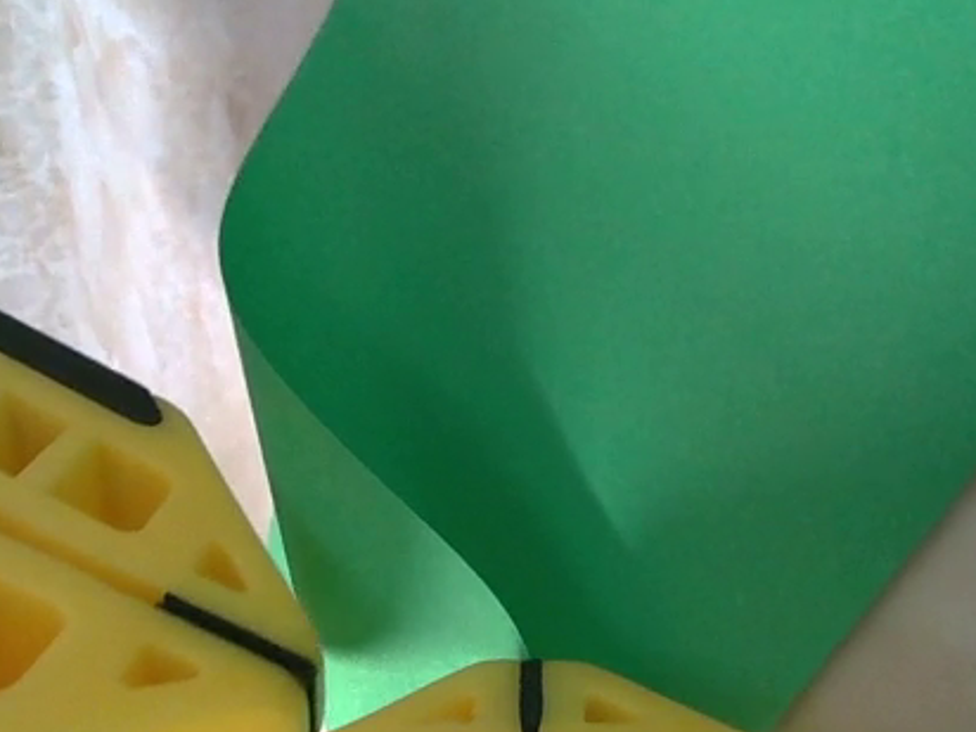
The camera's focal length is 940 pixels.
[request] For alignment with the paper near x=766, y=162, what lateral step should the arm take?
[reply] Maybe 0.7 in right.
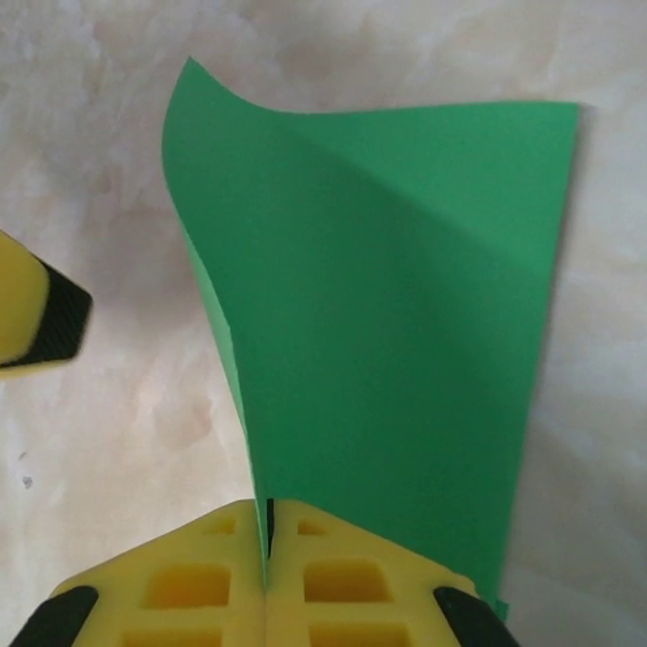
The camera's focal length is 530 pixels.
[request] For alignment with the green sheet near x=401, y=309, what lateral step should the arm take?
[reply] Maybe 1.1 in right.
